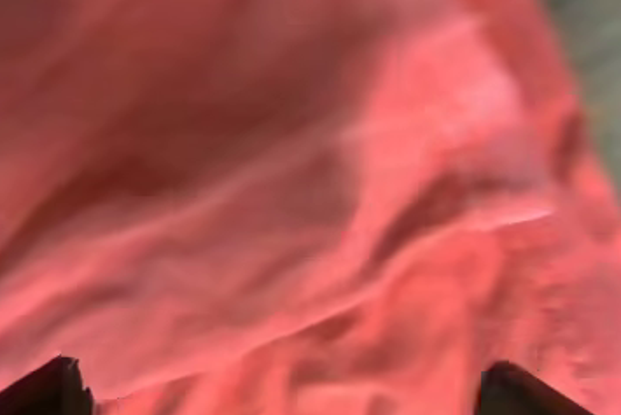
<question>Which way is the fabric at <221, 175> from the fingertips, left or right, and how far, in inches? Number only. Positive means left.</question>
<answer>0.7</answer>
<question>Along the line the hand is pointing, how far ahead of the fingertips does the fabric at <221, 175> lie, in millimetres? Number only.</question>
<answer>81</answer>
